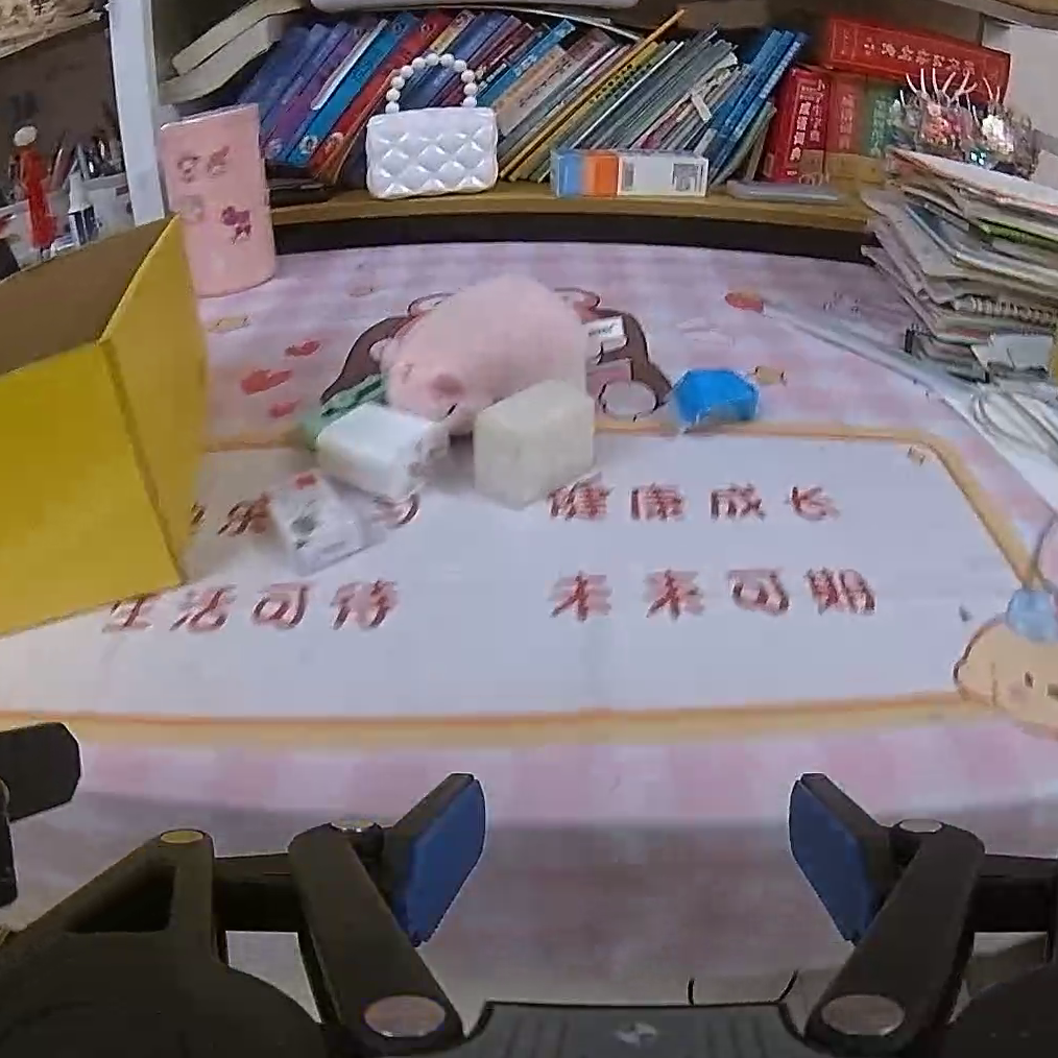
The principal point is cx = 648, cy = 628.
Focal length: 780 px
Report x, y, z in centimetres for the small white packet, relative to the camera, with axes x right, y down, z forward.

(-14.2, -3.6, 32.6)

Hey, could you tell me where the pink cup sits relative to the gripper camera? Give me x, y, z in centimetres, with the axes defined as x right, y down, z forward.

(-35.6, -34.2, 53.5)

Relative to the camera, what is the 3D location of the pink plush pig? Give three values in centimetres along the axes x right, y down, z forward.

(-7.1, -12.8, 37.5)

